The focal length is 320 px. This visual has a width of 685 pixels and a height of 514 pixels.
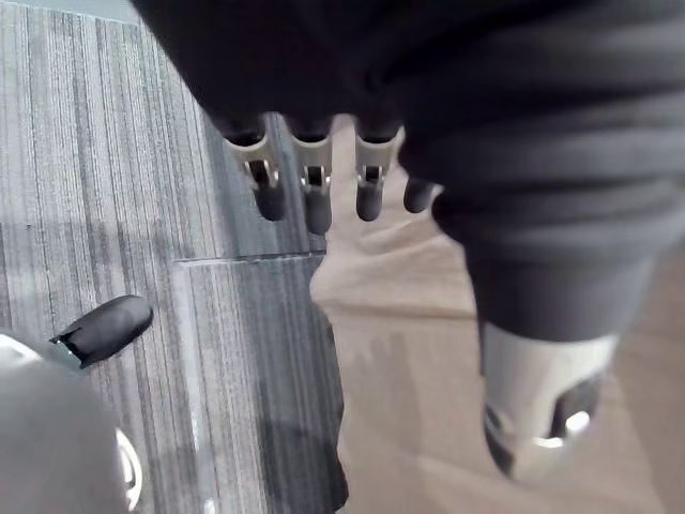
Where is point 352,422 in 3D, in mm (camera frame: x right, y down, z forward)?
(1, 205, 427)

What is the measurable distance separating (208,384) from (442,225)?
1.908ft

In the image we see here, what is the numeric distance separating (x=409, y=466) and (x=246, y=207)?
19.88 inches

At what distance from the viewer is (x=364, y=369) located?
1.277ft

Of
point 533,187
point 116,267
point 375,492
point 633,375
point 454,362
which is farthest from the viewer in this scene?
point 116,267

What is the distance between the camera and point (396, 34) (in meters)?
0.050

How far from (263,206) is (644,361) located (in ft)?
0.687

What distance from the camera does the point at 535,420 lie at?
0.228 ft

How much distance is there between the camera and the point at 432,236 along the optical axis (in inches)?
11.14

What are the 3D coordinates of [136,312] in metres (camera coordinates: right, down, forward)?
(-0.332, 0.070, 0.499)

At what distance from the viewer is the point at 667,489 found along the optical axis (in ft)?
0.541

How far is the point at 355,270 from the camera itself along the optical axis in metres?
0.385

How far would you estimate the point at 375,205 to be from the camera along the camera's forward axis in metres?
0.166

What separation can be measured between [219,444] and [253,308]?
0.229 meters

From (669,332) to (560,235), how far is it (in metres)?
0.170

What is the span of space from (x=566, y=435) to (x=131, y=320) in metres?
0.568

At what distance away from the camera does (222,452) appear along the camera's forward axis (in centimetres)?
53.9

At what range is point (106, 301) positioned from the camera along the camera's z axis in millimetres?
492

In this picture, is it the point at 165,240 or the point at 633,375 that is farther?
the point at 165,240

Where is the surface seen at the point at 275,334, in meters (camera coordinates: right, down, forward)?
(-0.145, 0.129, 0.612)

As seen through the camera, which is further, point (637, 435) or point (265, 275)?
point (265, 275)

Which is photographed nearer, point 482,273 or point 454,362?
point 482,273

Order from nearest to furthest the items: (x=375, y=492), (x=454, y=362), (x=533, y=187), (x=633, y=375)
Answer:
(x=533, y=187) → (x=633, y=375) → (x=454, y=362) → (x=375, y=492)
